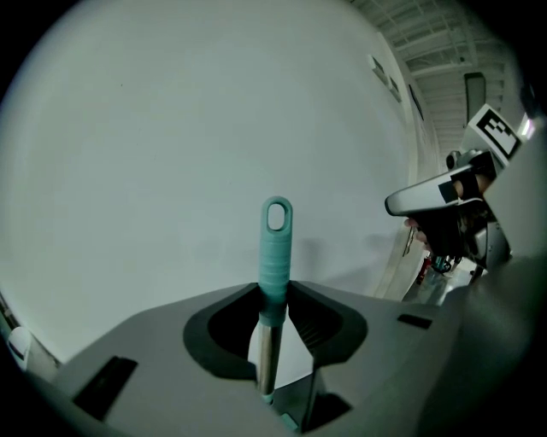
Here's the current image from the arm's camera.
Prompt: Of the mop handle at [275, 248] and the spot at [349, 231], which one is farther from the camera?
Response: Probably the spot at [349, 231].

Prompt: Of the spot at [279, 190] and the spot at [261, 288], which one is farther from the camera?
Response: Probably the spot at [279, 190].

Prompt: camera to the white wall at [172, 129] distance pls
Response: I'd estimate 9.7 centimetres.

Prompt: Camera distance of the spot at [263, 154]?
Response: 14.0 centimetres from the camera.

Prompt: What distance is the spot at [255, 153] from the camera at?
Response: Around 13.6 centimetres.

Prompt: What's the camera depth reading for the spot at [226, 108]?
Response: 11.4 centimetres, roughly.

